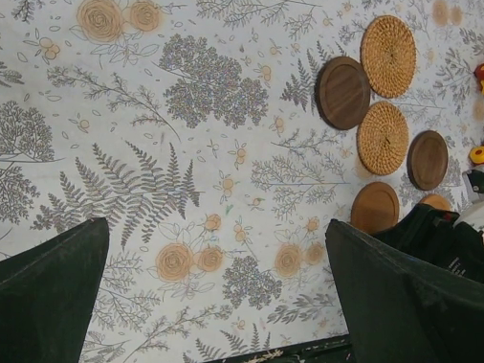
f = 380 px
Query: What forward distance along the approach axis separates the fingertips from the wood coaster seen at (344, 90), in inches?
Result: 11.9 in
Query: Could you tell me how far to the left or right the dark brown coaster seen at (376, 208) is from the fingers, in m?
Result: 0.212 m right
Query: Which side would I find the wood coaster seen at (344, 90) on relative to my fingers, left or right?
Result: right
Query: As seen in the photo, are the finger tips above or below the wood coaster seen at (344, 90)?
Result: below
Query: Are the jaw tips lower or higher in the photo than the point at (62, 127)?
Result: lower
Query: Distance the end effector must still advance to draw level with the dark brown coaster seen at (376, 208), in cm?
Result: 21.9 cm
